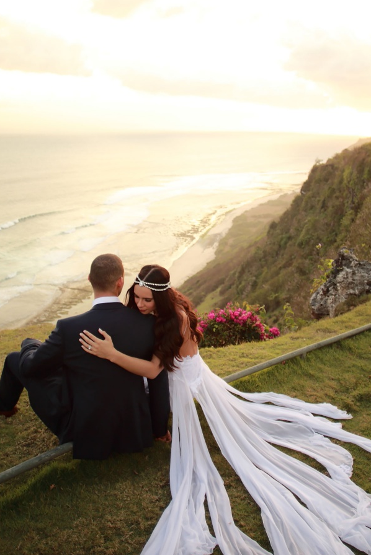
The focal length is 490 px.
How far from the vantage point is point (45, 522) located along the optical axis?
4364 millimetres

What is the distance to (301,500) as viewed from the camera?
456 cm

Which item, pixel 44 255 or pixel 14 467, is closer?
pixel 14 467

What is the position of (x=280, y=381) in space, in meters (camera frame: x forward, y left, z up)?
(6.88, -1.32, -1.43)

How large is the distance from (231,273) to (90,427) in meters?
25.4

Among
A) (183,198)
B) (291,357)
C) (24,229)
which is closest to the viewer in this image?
(291,357)

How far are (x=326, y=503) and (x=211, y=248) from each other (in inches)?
1380

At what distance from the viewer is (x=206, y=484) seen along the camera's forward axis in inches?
183

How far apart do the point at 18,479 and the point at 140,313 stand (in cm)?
190

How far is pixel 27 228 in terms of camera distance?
47.4 meters

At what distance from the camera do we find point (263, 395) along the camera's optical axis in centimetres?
625

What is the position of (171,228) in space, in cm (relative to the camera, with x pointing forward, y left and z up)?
(4548, 125, 462)

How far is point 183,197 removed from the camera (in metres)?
64.0

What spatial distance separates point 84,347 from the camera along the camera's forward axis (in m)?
4.54

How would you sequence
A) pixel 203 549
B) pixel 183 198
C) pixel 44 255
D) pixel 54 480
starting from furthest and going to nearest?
pixel 183 198
pixel 44 255
pixel 54 480
pixel 203 549

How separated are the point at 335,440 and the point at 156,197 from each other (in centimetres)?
6130

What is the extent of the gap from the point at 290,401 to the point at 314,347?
1.65m

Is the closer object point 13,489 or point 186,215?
point 13,489

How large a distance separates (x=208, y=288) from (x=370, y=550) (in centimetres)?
2536

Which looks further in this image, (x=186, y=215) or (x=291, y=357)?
(x=186, y=215)

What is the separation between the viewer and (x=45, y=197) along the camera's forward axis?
6619 centimetres

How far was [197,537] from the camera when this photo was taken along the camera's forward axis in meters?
4.15

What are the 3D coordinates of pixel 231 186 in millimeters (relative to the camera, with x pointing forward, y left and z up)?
(76789, -7306, 14678)
